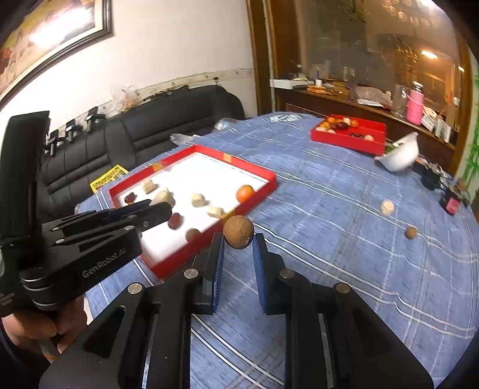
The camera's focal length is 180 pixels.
Prompt: From this photo, how wide is the brown round fruit at pixel (238,231)? (in cm)
Response: 2.0 cm.

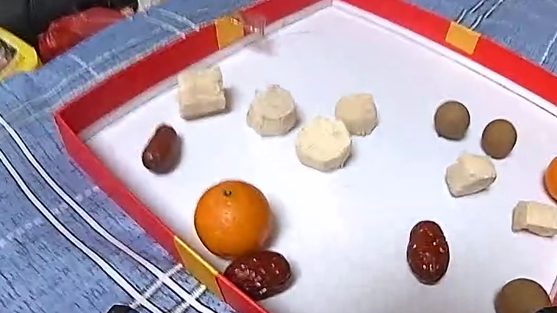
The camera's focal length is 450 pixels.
Prompt: From this photo, how wide is the orange at pixel (234,216)?
[a] 3.2 cm
[b] 6.4 cm
Response: [a]

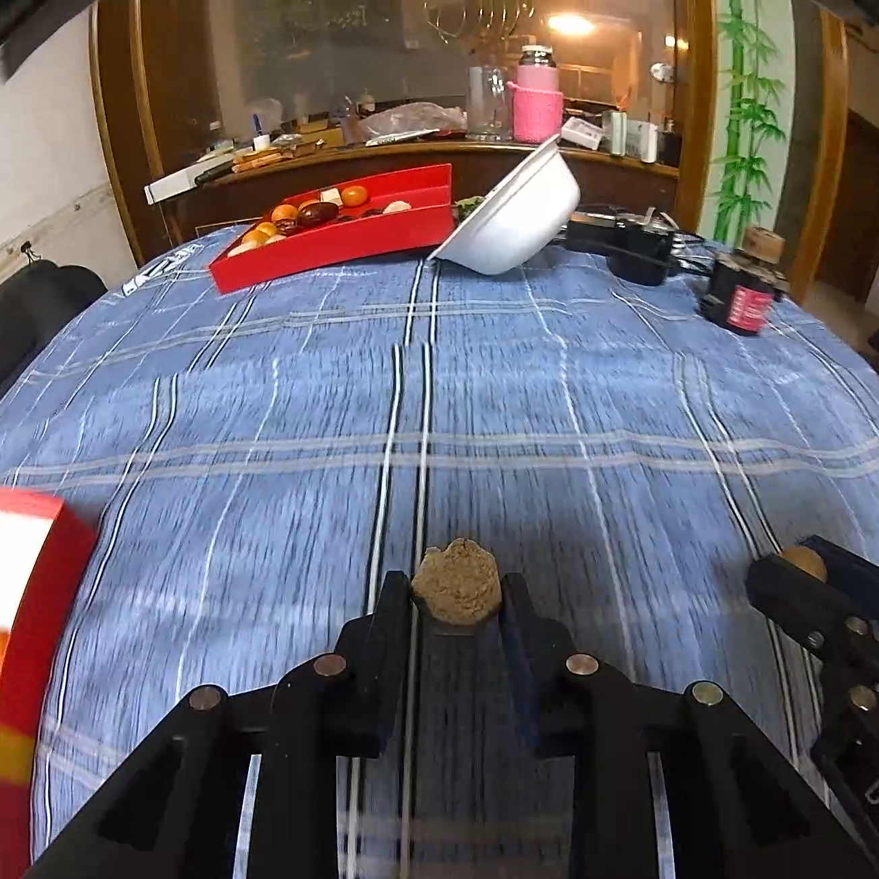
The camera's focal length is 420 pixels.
Prompt: From this photo, how wide is the tan crumbly block at pixel (456,581)?
[a] 2.2 cm
[b] 3.3 cm
Response: [a]

